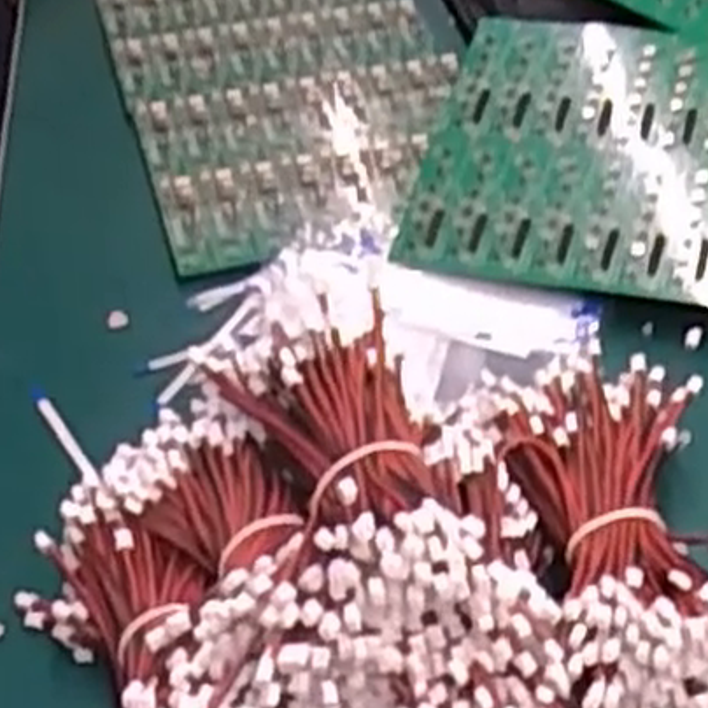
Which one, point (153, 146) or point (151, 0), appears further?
point (151, 0)

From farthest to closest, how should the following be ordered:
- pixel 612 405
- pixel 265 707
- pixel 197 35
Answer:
pixel 197 35 → pixel 612 405 → pixel 265 707

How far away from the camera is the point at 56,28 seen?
0.88m

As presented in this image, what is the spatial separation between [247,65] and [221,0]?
8.9 cm

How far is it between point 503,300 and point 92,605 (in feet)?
0.82

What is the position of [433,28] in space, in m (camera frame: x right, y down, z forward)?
(0.051, -0.206, 0.834)

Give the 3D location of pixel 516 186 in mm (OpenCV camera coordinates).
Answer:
(81, -84, 649)

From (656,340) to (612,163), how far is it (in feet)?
0.33

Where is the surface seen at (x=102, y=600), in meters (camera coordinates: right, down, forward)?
(-0.089, 0.088, 0.472)

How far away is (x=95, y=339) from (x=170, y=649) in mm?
238

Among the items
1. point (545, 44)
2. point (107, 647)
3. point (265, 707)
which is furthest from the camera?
point (545, 44)

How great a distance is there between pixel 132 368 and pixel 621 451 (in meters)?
0.24

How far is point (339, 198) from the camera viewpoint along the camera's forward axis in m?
0.70

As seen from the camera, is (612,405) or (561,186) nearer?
(612,405)

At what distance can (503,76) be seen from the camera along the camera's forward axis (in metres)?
0.69

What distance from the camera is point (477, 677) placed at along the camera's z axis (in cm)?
41.5

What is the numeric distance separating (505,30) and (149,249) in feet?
0.75

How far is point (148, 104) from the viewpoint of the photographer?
2.542ft

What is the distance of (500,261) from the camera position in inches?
24.76

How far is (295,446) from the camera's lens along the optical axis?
0.47m

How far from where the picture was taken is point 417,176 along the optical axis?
69.6cm

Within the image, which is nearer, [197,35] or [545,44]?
[545,44]

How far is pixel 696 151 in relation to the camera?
63.9 cm
